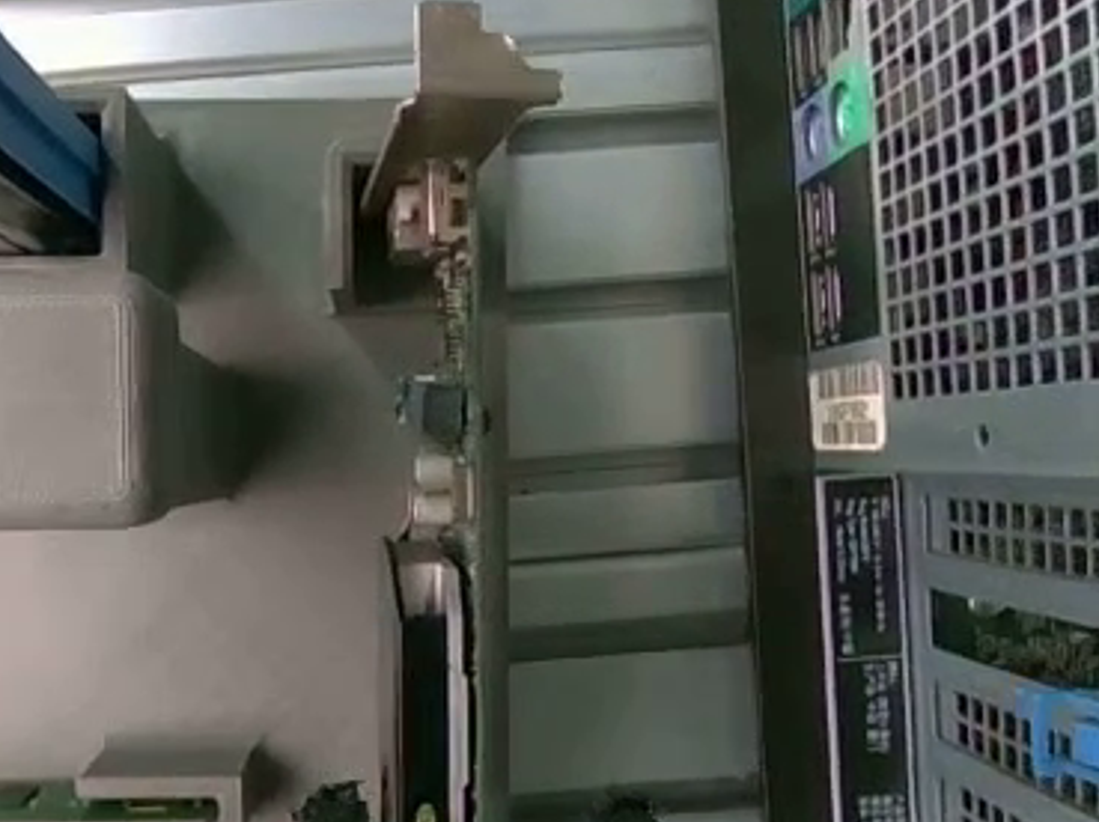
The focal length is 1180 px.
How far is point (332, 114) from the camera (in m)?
0.268
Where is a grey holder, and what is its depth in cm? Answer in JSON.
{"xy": [61, 403], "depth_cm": 12.9}
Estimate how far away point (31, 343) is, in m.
0.129
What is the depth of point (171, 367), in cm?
14.2
